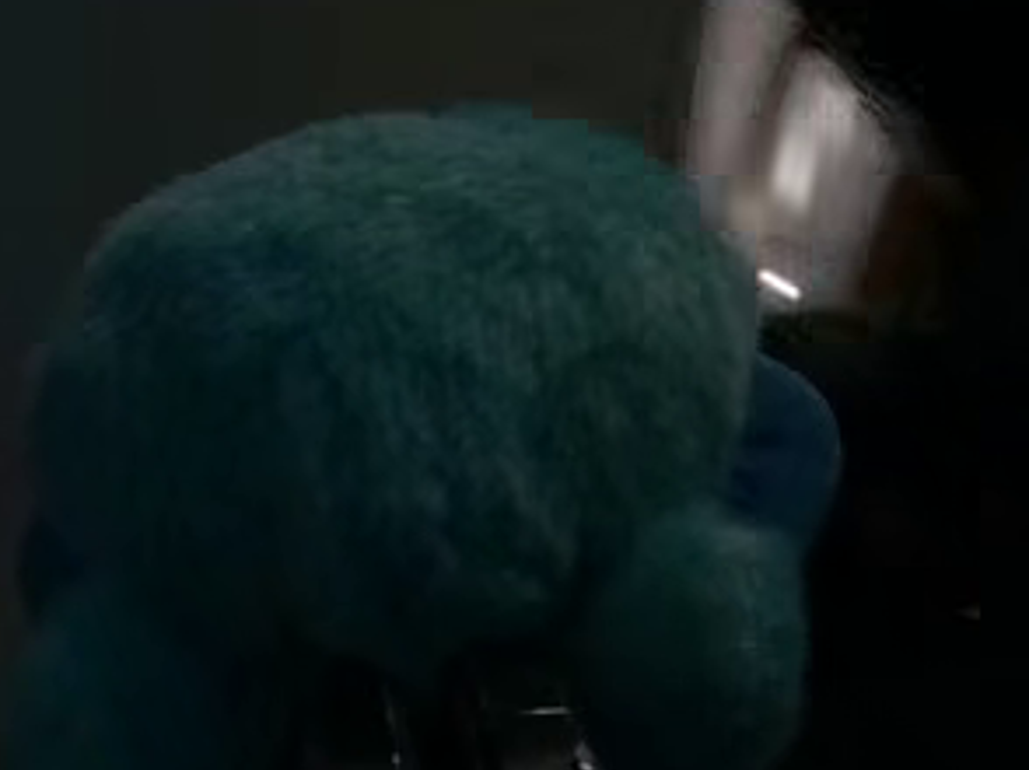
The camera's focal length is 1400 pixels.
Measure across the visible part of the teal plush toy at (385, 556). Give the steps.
Real size: about 6.6 cm
Endpoints: (39, 528), (800, 591)
Apparent size = sqrt((800 - 39)^2 + (591 - 528)^2) = 764 px
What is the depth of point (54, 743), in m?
0.119
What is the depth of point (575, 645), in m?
0.109
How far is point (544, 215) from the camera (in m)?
0.117
